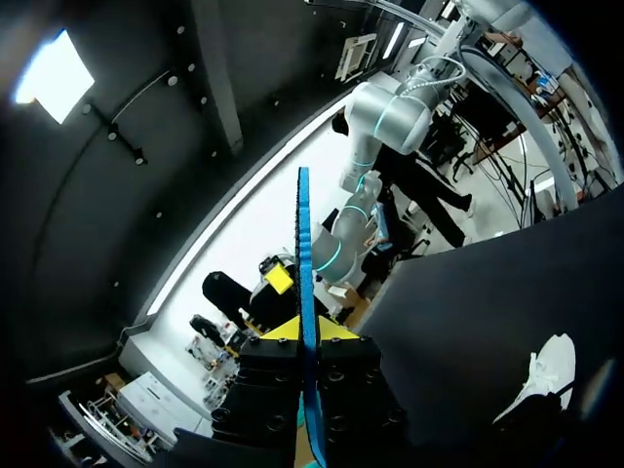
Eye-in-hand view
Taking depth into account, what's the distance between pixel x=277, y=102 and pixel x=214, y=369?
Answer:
482 cm.
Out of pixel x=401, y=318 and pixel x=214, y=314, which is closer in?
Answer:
Pixel x=401, y=318.
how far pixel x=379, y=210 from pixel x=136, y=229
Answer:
335 cm.
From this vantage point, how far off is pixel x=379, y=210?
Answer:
212 cm.
